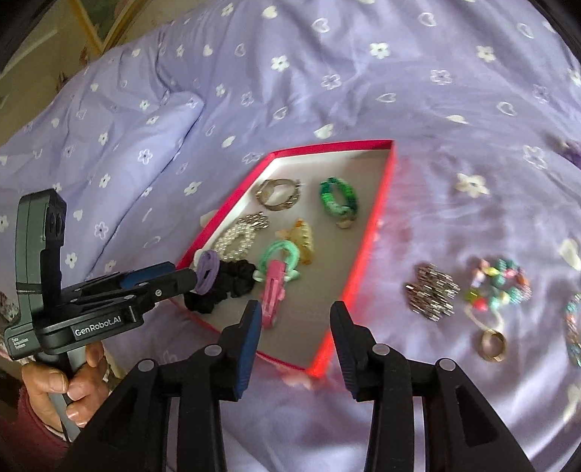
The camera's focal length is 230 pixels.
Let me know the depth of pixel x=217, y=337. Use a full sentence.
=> The estimated depth of pixel x=217, y=337 from the camera is 18.7 cm.
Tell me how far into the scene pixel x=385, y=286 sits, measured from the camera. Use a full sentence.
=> The distance between the camera and pixel x=385, y=286 comes out to 17.2 cm.
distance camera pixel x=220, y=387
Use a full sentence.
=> Pixel x=220, y=387 has a depth from the camera of 6.3 cm.
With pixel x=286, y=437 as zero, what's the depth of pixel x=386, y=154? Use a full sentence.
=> From the camera, pixel x=386, y=154 is more distant than pixel x=286, y=437 by 17.6 cm.
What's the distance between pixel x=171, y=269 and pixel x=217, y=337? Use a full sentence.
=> The segment joining pixel x=171, y=269 and pixel x=217, y=337 has a length of 7.7 cm.
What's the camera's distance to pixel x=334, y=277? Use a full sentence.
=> In this image, the depth of pixel x=334, y=277 is roughly 19.5 cm.
